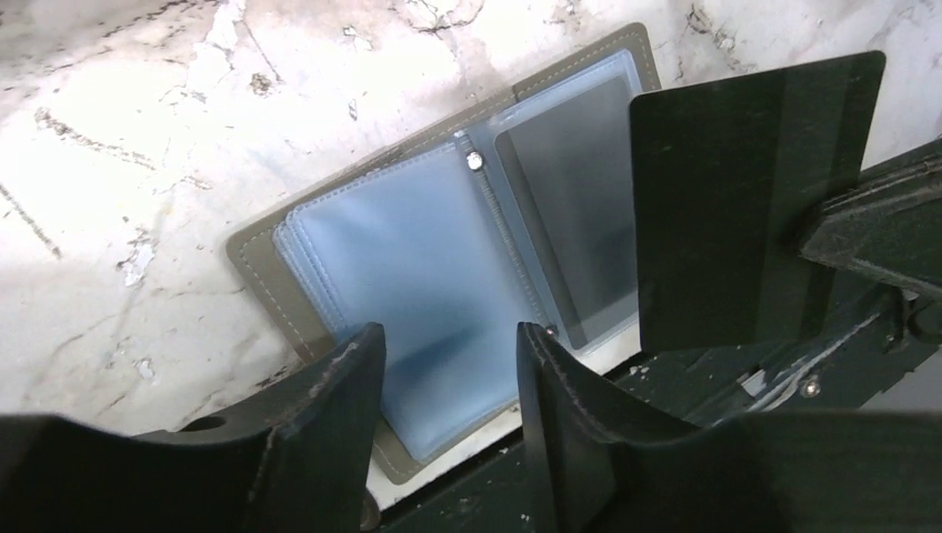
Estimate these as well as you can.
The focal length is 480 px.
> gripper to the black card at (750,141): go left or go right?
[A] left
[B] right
B
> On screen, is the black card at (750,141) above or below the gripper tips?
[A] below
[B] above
B
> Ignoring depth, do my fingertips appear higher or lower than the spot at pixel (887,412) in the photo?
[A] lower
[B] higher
B
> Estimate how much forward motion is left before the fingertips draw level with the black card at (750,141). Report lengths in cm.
1.7 cm
